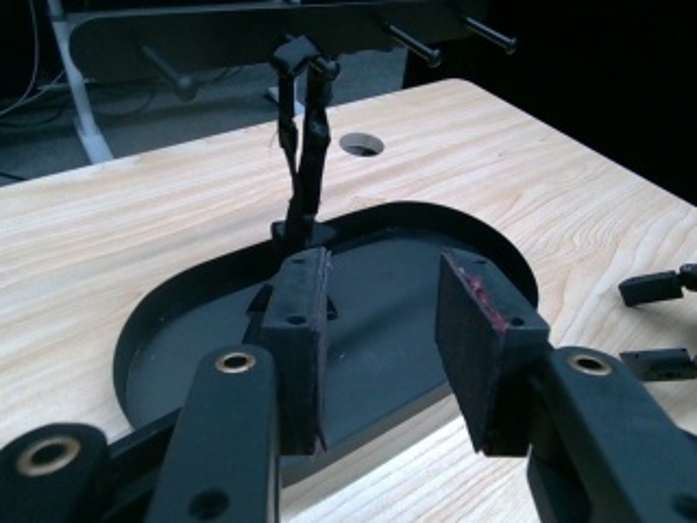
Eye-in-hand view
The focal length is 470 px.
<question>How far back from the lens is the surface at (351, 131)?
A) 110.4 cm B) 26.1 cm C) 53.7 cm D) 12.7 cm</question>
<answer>C</answer>
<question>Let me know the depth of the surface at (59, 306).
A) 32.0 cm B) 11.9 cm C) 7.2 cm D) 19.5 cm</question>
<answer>A</answer>
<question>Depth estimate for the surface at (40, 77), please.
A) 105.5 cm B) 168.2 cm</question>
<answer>B</answer>
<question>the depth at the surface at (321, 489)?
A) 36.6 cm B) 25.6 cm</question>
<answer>B</answer>
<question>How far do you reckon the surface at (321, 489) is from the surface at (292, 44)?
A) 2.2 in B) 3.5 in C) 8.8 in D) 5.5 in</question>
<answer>C</answer>
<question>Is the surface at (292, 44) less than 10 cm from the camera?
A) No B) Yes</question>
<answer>A</answer>
